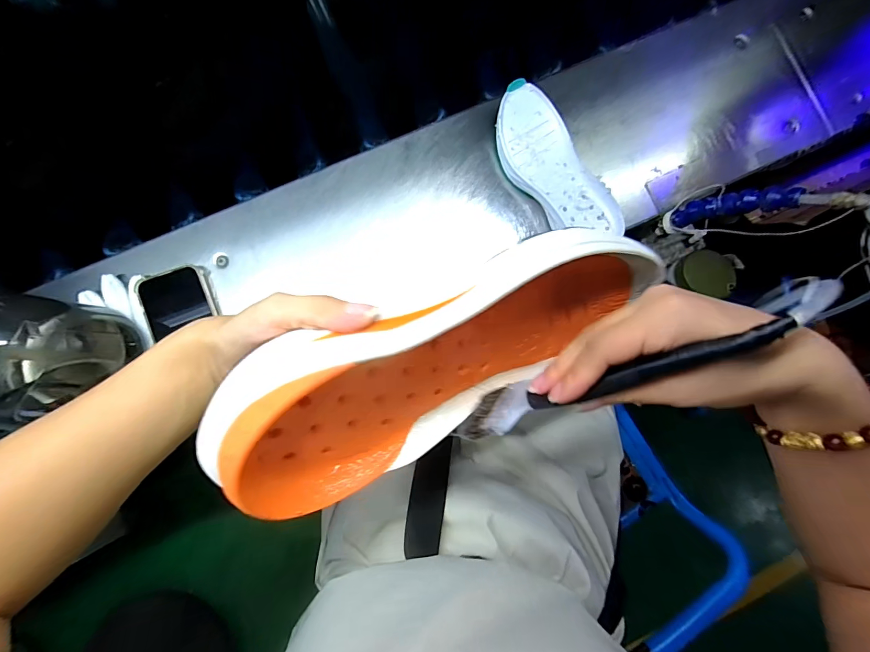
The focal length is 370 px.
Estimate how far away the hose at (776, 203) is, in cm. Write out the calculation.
Opposite edges: (673, 211), (869, 202)
True size across the view ≈ 20.0 cm
Size in pixels = √((869 − 673)² + (211 − 202)²) = 196 px
Distance = focal length × true size / size in pixels = 370 × 20.0 / 196 = 37.8 cm
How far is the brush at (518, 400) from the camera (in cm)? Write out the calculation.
Opposite edges: (456, 433), (842, 290)
True size across the view ≈ 21.9 cm
Size in pixels = √((842 − 456)² + (433 − 290)²) = 412 px
Distance = focal length × true size / size in pixels = 370 × 21.9 / 412 = 19.7 cm
